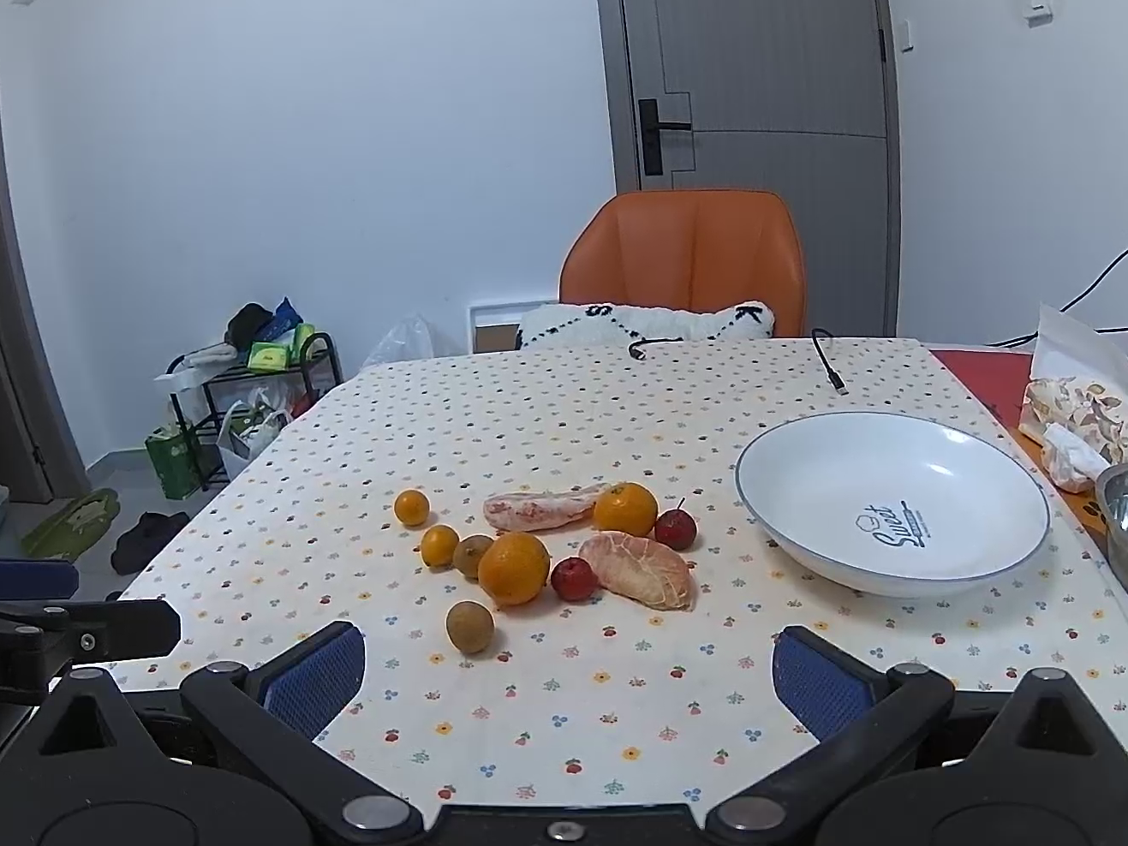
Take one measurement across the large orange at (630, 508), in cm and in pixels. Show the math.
Physical size ≈ 3.8 cm
Edges: (596, 502), (657, 513)
Size in pixels = √((657 - 596)² + (513 - 502)²) = 62 px
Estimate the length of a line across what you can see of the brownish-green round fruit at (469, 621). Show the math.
Physical size ≈ 2.8 cm
Edges: (464, 601), (477, 652)
Size in pixels = √((477 - 464)² + (652 - 601)²) = 53 px
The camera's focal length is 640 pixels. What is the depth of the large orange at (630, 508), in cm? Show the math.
Distance from the camera = focal length × physical size / size in pixels = 640 × 3.8 / 62 = 39.2 cm
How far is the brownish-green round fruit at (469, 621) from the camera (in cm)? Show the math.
Distance from the camera = focal length × physical size / size in pixels = 640 × 2.8 / 53 = 33.8 cm
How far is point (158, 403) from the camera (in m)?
2.296
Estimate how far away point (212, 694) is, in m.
0.076
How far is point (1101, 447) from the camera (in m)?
0.381
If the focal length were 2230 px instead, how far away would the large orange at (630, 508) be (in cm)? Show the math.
Distance from the camera = focal length × physical size / size in pixels = 2230 × 3.8 / 62 = 136.7 cm
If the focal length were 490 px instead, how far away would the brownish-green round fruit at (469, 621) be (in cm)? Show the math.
Distance from the camera = focal length × physical size / size in pixels = 490 × 2.8 / 53 = 25.9 cm
